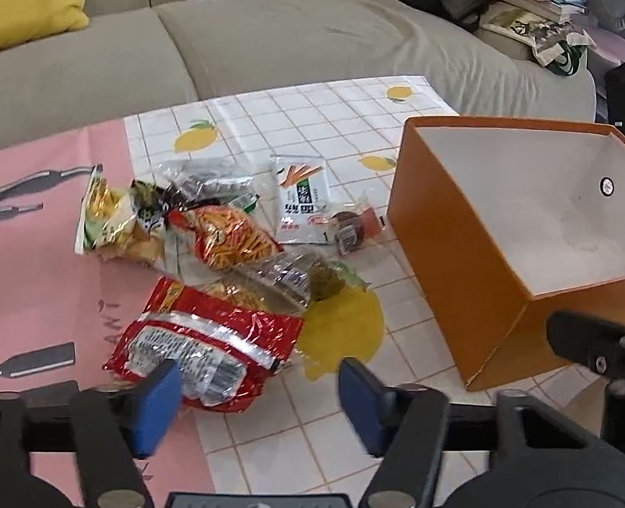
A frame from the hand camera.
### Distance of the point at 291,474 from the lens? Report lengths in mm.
285 millimeters.

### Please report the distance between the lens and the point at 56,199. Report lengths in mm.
462 millimeters.

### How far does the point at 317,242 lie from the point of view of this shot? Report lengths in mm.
438 millimeters.

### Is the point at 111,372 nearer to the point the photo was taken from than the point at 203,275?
Yes.

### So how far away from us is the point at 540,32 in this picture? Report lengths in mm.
938 millimeters.

